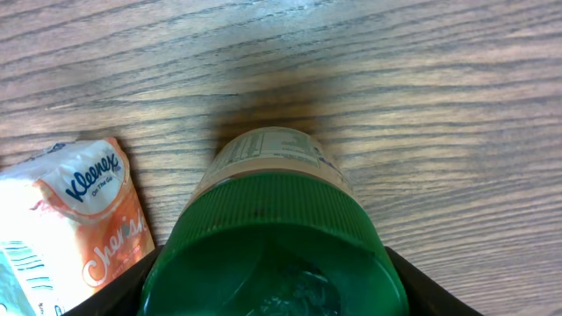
Operator: Give the along-axis distance from the fingertip plane to the packet near (75, 233). In cm, please.
Robot: roughly 0.9 cm
Operator: Can you tell me how I should move the hand, sideways, vertically and forward or back, to get to the round labelled container near (274, 251)? In cm, please.
Robot: 0.1 cm left, 2.8 cm up, 2.6 cm back
Operator: Shift needed to aim at the packet near (75, 233), excluding any forward motion? In cm, please.
Robot: 7.4 cm left, 0.3 cm up
